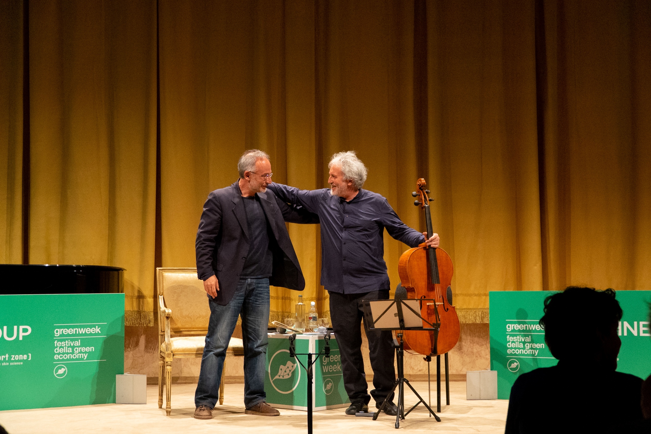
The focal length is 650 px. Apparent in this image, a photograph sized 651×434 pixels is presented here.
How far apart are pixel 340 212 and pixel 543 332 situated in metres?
1.65

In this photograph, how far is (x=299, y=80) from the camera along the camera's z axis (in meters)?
5.98

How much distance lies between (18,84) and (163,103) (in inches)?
48.8

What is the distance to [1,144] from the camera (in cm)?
563

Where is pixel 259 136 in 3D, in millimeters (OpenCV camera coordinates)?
(-599, -731, 5934)

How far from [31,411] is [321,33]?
13.1ft

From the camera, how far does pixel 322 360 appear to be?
4195 mm

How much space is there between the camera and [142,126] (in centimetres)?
586

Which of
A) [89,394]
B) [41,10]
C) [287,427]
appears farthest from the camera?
[41,10]

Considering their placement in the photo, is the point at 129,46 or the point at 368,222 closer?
the point at 368,222

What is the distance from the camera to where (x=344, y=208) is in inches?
164

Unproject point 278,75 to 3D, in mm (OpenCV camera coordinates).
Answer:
(-435, -1309, 6008)

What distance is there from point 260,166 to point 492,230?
2.76 m

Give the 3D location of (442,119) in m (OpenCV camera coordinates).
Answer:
(1.10, -0.91, 6.07)

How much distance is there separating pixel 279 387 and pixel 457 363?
2.25 m

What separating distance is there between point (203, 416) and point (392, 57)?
3718 mm

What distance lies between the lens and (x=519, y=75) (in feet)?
19.8

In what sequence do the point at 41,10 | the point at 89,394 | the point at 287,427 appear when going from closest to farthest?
the point at 287,427 → the point at 89,394 → the point at 41,10

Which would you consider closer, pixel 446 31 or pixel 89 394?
pixel 89 394

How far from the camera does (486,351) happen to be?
19.7ft

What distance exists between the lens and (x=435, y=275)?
3.82 metres

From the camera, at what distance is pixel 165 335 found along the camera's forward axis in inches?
168

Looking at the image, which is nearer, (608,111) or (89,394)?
(89,394)
